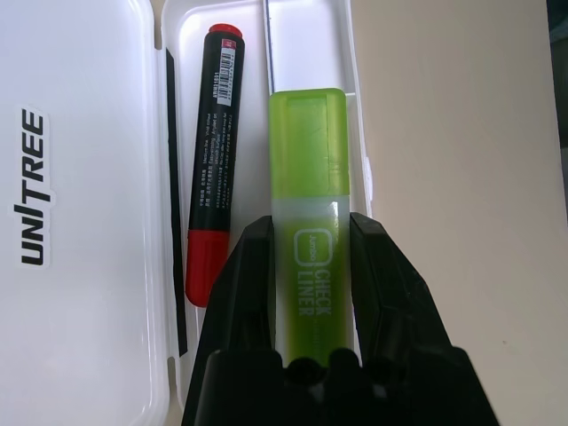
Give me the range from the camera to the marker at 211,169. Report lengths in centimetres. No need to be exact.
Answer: 15 centimetres
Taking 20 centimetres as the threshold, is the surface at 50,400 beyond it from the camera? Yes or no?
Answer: no
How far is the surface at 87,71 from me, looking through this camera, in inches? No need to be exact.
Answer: 5 inches
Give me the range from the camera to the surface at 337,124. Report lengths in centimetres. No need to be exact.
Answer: 11 centimetres
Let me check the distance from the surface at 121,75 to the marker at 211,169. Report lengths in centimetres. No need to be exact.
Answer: 5 centimetres
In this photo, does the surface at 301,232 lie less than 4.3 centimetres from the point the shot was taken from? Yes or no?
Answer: no
